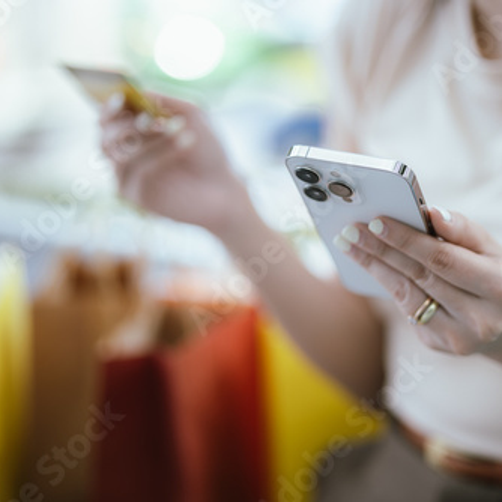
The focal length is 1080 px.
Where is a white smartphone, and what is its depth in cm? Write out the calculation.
Position in the image: (355, 200)
Edge pixels: (301, 145), (388, 296)
Size in the image = √((388 − 301)² + (296 − 145)²) = 174 px
Actual size ≈ 11.2 cm
Distance = focal length × actual size ÷ size in the image = 1080 × 11.2 ÷ 174 = 69.5 cm
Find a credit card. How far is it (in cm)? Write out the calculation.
Position in the image: (113, 86)
Edge pixels: (63, 65), (163, 113)
Size in the image = √((163 − 63)² + (113 − 65)²) = 111 px
Actual size ≈ 8.9 cm
Distance = focal length × actual size ÷ size in the image = 1080 × 8.9 ÷ 111 = 86.6 cm
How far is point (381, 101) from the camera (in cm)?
96.1
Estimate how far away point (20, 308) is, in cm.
122.5
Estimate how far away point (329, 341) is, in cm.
100.3
